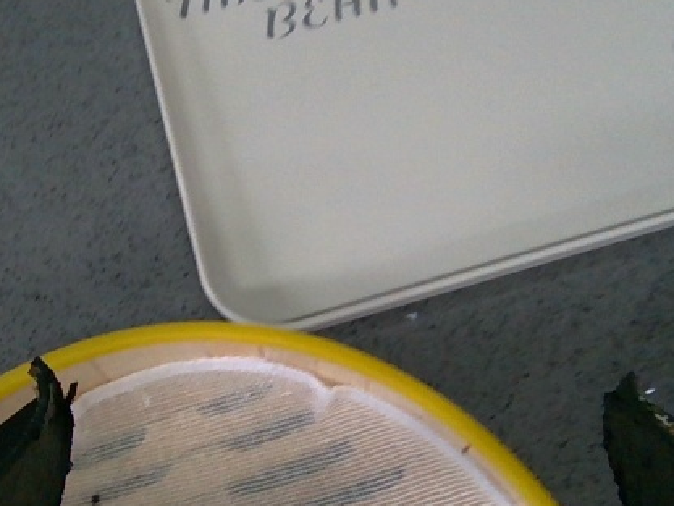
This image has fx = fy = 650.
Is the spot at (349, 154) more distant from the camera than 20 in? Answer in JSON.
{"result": false}
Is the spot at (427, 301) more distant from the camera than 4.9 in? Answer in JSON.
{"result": true}
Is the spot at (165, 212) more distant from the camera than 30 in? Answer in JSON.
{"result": false}
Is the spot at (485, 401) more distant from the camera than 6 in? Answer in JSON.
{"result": true}
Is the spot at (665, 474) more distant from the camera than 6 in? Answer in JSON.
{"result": false}
